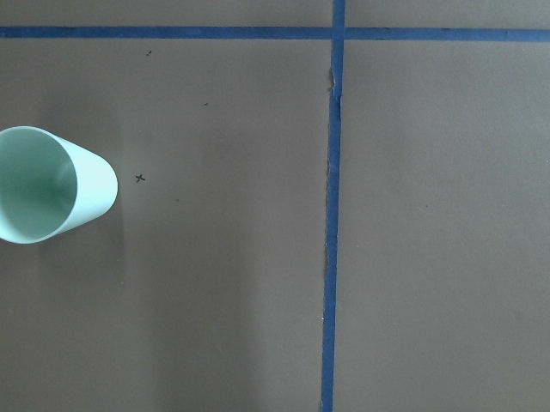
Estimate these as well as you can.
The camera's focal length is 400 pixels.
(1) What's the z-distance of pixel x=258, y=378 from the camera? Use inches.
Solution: 13.5 inches
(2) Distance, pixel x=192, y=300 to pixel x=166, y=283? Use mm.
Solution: 27 millimeters
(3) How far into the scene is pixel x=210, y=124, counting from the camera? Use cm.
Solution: 33.4 centimeters
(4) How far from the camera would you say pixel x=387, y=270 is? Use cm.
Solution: 33.4 centimeters
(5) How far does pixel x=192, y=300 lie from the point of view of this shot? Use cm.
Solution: 34.1 centimeters
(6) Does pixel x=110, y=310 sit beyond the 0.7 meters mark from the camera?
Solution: nope
